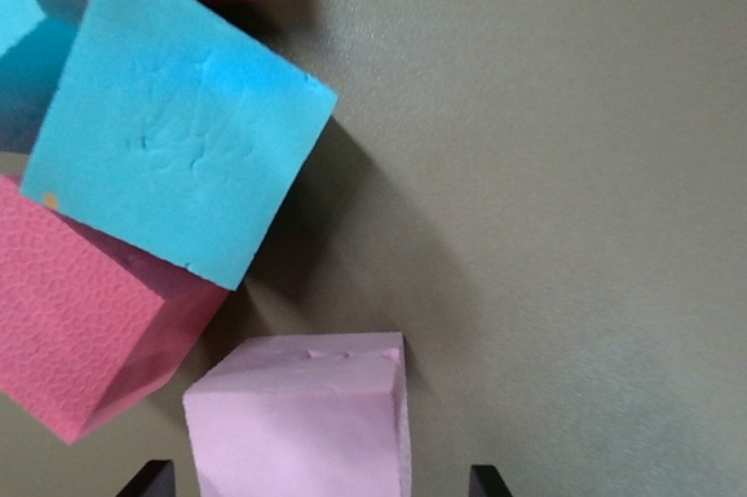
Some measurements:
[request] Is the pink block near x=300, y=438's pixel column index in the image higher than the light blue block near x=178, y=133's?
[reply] yes
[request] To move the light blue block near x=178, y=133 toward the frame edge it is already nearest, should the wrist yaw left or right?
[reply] right
